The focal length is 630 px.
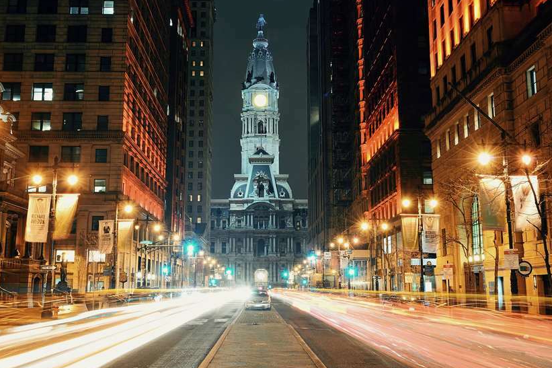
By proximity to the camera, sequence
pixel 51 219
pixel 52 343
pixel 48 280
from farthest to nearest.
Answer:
pixel 48 280
pixel 51 219
pixel 52 343

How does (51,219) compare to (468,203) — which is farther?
(468,203)

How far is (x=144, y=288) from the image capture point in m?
73.6

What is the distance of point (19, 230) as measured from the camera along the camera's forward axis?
57181mm

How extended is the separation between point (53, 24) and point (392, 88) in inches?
1655

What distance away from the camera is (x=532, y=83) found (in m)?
42.3

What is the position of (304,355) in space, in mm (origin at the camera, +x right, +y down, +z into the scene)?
(796, 4745, 17549)

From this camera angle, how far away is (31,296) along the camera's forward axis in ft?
138

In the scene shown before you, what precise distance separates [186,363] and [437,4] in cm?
5467

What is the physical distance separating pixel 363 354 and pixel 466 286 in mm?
39495

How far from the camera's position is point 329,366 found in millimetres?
15842

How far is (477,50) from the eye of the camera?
5082cm

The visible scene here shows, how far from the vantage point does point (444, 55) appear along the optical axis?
6108cm

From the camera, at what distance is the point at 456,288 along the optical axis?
57.7 meters

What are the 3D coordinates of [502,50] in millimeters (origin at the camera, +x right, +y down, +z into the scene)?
(16146, -9500, 45216)

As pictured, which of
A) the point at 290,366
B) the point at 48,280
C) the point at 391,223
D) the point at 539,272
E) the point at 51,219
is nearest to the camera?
the point at 290,366

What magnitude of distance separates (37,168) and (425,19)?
1953 inches

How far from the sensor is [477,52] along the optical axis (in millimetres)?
50824

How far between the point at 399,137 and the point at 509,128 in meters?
29.9

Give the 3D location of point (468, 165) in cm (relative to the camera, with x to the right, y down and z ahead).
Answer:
(1578, -150, 5218)

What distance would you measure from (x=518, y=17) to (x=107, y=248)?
1331 inches

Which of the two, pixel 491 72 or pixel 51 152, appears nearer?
pixel 491 72
